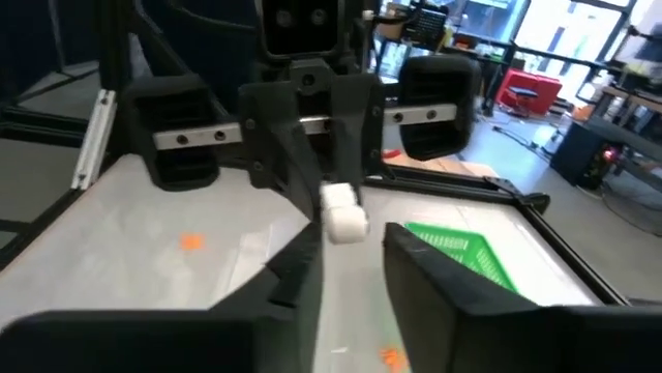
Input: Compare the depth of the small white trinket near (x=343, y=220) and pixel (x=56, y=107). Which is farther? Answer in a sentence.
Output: Of the small white trinket near (x=343, y=220) and pixel (x=56, y=107), the more distant from the viewpoint is pixel (x=56, y=107).
